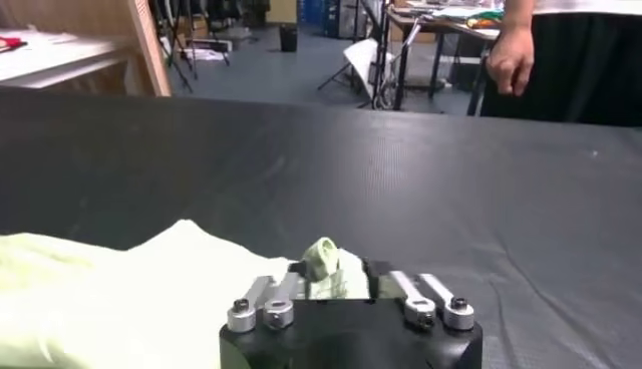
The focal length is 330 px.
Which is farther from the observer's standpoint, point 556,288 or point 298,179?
point 298,179

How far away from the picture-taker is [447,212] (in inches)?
11.65

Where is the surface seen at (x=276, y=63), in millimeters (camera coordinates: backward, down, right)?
(-4193, -1610, -597)

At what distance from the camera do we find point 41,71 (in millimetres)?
760

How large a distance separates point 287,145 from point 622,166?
0.38 meters

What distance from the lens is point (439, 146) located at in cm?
40.4

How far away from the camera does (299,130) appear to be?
1.423ft

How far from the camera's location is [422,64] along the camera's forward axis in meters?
3.79

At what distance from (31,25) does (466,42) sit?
3401mm

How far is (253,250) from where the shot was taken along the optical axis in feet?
0.83

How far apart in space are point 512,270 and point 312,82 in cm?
348.4

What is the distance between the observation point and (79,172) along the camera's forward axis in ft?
1.12

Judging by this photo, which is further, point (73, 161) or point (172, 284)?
point (73, 161)

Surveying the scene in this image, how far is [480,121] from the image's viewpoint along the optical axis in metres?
0.47

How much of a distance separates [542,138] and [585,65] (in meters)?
0.34

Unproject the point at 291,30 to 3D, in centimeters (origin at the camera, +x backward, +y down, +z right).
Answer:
(-474.4, -230.2, -46.0)

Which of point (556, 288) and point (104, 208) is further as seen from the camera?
point (104, 208)
